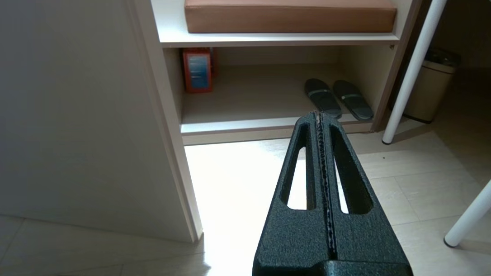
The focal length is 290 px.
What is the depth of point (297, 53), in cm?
146.8
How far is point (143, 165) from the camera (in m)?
0.634
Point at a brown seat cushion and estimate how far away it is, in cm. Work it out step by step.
Pixel: (287, 1)
Opposite edges: (184, 3), (393, 3)
Size in pixels = 393 − 184 = 209 px
Actual size ≈ 68.4 cm
Depth = focal length × actual size / size in pixels = 290 × 68.4 / 209 = 94.9 cm
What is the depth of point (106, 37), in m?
0.443
